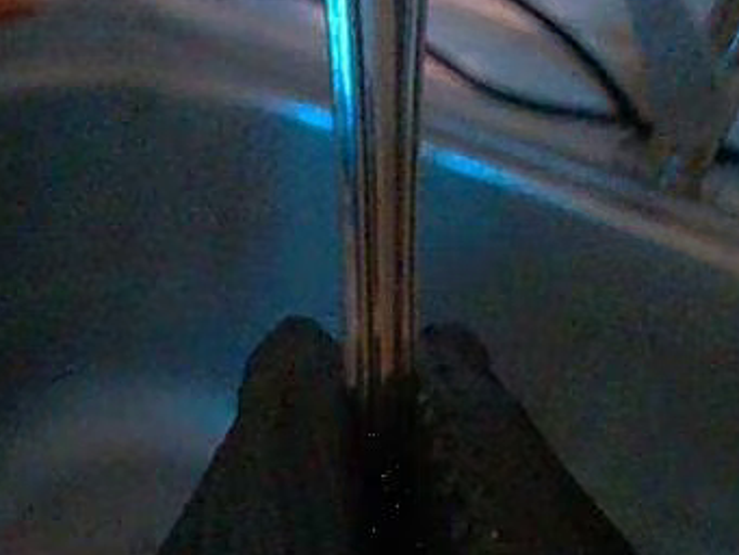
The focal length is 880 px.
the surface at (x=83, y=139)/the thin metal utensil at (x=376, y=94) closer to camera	the thin metal utensil at (x=376, y=94)
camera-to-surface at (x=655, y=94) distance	32.6 centimetres
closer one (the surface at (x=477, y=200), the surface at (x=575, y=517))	the surface at (x=575, y=517)
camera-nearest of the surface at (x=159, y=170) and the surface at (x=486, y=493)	the surface at (x=486, y=493)
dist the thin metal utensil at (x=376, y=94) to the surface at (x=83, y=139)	26.2 centimetres
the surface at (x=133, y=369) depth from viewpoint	36.3 centimetres
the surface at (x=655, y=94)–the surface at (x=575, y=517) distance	28.6 centimetres
